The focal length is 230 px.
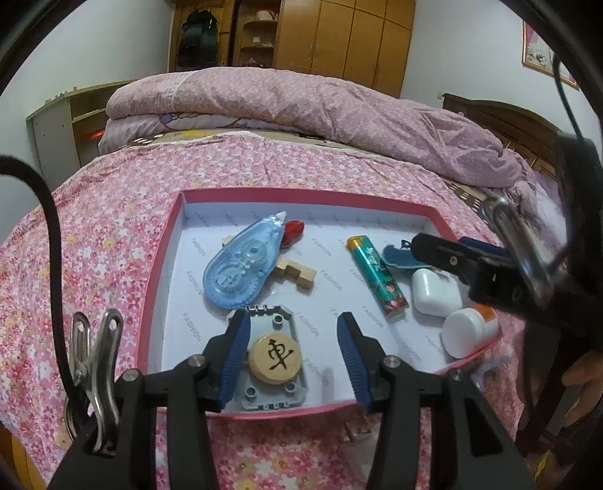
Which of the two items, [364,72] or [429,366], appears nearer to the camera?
[429,366]

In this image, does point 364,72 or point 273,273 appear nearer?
point 273,273

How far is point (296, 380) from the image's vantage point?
12.7 cm

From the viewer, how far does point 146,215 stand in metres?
0.197

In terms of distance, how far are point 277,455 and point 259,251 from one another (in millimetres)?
138

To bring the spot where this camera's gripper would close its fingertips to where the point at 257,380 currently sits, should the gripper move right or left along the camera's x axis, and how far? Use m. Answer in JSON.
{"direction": "left", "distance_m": 0.020}

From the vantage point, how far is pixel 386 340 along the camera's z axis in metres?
0.158

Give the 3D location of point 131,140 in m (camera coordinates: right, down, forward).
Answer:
(-0.500, -0.363, 0.522)

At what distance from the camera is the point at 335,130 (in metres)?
0.589

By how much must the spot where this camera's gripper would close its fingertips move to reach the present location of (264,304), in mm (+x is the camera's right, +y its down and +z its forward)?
(-19, -2, 30)

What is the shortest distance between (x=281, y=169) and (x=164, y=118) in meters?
0.510

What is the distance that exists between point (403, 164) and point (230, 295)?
51.7cm

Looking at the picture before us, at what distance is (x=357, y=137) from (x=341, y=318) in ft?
2.041

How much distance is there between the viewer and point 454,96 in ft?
4.383

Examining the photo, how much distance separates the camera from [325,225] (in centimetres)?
22.4

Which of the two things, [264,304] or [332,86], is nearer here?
[264,304]

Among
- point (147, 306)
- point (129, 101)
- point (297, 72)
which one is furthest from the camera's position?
point (297, 72)

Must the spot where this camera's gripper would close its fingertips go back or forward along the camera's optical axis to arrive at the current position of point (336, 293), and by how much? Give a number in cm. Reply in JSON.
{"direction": "forward", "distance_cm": 4.7}

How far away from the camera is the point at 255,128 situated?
0.594m

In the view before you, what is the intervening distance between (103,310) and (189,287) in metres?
0.076

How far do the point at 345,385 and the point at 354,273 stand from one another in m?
0.095

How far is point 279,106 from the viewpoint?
547mm

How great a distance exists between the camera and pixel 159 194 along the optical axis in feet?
0.789

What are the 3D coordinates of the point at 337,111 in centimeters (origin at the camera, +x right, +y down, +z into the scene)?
(13.4, -43.1, 57.4)

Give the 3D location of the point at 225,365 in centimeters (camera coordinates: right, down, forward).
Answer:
(-2.5, 4.1, 7.9)

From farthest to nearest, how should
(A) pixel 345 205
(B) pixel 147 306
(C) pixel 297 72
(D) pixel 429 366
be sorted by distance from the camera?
1. (C) pixel 297 72
2. (A) pixel 345 205
3. (D) pixel 429 366
4. (B) pixel 147 306

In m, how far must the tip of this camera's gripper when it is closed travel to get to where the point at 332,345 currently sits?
0.043
